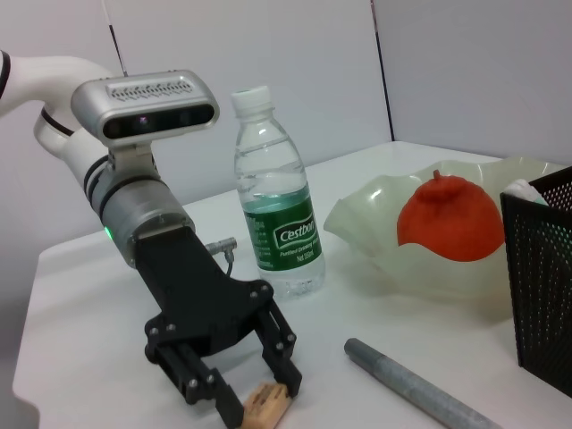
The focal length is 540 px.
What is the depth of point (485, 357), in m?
0.336
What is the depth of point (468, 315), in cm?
38.4
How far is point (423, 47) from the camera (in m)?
0.793
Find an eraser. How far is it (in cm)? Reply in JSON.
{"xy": [269, 401], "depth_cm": 32.1}
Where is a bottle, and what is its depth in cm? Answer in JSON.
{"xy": [269, 167], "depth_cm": 43.5}
